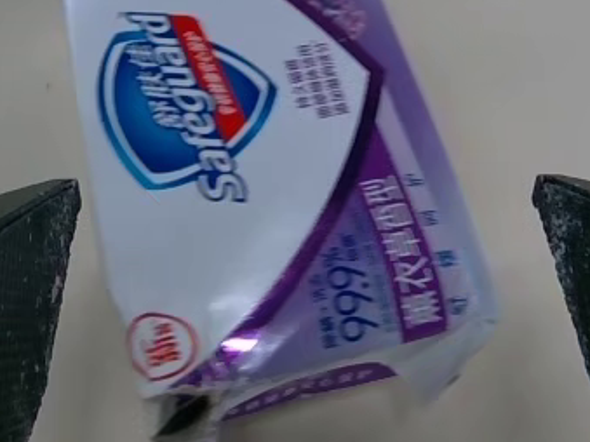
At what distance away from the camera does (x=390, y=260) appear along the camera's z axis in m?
0.10

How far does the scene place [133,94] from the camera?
0.351 feet

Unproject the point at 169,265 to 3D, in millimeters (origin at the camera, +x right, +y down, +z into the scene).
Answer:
(-18, 6, 96)

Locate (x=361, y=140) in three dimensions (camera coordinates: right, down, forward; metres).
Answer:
(0.011, -0.013, 0.111)

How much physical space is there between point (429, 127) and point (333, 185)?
0.02 metres

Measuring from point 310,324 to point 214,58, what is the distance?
4.8 centimetres

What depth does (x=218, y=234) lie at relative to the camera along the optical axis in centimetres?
9.9

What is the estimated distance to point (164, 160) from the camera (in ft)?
0.34

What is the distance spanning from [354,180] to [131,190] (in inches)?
1.34

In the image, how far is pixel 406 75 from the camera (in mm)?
120

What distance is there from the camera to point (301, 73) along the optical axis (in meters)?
0.12

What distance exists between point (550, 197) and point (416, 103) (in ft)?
0.09

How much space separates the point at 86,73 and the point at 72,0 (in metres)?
0.02

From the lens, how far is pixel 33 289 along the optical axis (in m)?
0.09

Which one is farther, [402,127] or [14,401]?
[402,127]

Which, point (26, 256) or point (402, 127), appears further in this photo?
point (402, 127)

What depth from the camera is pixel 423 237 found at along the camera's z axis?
0.10 m

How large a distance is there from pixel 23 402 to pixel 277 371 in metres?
0.03

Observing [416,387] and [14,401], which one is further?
[416,387]

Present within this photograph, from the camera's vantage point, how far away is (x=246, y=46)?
0.12 meters

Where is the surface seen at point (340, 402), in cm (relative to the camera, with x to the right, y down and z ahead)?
(0.8, 3.2, 12.5)
